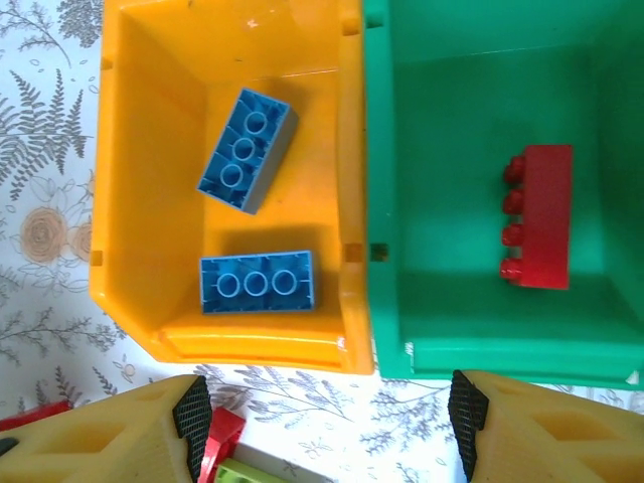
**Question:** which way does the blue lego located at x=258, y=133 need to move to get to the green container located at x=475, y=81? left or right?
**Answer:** right

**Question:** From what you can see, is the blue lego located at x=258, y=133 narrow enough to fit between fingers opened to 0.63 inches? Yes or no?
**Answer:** No

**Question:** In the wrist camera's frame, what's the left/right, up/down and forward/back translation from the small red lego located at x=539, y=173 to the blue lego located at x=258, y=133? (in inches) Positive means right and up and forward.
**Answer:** [-5.2, 1.1, 1.6]

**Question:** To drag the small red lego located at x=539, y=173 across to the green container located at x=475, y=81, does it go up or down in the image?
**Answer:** up

